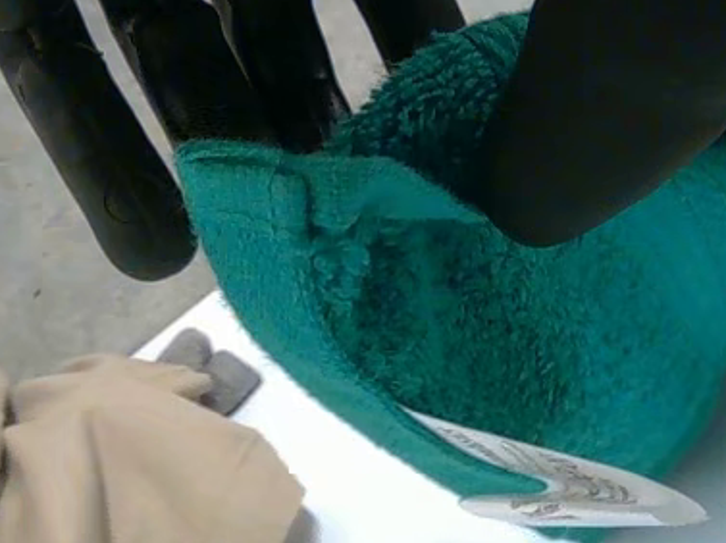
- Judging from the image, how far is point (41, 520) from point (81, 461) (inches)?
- 1.4 in
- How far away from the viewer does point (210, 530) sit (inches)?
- 12.3 in
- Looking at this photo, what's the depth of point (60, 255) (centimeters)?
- 67.9 cm
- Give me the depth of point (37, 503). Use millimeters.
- 300 mm
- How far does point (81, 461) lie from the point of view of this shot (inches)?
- 12.7 in
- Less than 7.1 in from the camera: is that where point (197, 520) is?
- No
